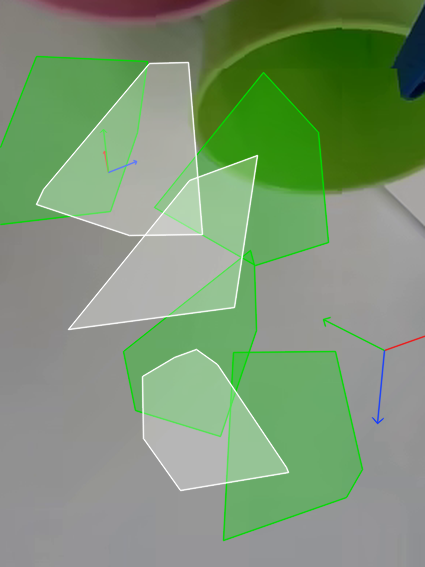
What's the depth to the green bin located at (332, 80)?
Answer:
43.4 cm.
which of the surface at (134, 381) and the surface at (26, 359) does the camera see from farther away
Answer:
The surface at (134, 381).
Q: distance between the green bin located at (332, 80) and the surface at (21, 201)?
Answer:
24.9 cm.
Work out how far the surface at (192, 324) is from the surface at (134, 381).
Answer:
7.9 cm.
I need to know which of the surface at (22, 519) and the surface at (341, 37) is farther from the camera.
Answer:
The surface at (341, 37).
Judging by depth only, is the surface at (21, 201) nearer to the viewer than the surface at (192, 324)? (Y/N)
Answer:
Y.
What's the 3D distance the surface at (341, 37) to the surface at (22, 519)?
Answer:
40.0 cm.
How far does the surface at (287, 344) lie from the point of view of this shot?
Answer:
57.0 cm.
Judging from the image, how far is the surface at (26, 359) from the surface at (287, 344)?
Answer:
29.0 cm.
